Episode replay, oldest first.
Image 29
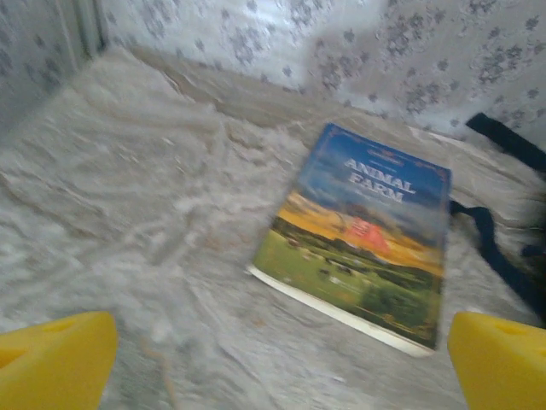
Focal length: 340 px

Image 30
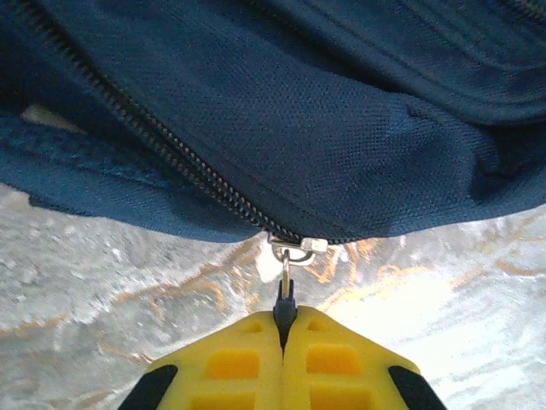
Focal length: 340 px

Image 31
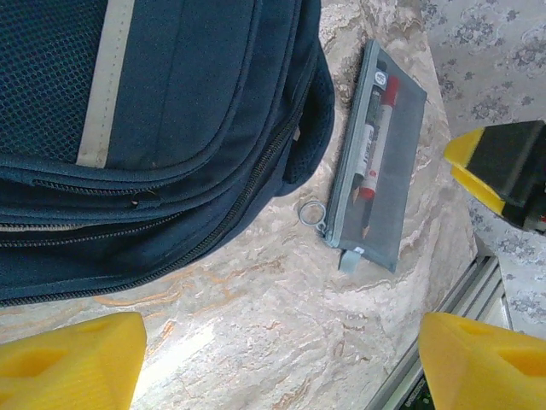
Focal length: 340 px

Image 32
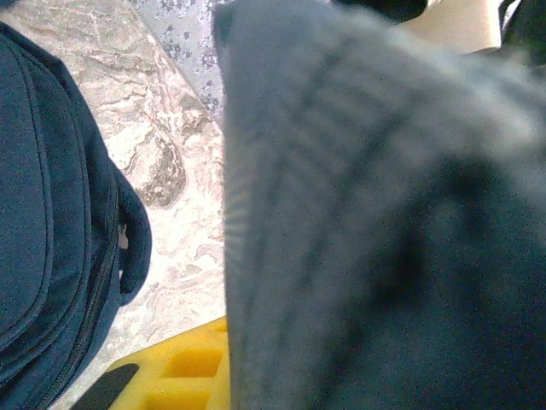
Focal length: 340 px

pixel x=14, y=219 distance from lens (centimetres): 19.7
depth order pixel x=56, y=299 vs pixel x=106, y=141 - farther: pixel x=106, y=141
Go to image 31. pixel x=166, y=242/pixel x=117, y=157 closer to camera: pixel x=117, y=157
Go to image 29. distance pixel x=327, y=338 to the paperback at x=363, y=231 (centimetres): 10.0
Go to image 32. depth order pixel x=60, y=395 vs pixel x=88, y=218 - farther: pixel x=88, y=218
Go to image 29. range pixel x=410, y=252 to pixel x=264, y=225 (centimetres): 13.0
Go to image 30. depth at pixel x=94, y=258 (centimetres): 13.1
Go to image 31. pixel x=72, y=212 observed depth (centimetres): 13.5
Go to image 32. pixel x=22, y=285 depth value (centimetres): 18.8
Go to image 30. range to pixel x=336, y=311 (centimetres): 14.8
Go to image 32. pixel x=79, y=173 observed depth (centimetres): 25.0
